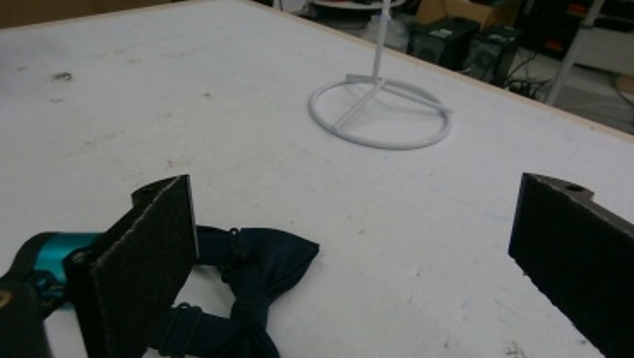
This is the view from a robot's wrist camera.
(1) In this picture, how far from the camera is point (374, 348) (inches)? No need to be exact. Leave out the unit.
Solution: 7
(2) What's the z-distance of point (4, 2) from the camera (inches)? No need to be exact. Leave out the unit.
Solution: 58
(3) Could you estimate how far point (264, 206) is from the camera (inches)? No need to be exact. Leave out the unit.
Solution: 10
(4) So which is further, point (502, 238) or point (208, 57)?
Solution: point (208, 57)
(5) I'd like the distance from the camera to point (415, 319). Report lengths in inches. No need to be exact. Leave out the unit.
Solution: 8
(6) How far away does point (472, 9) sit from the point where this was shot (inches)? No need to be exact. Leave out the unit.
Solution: 92
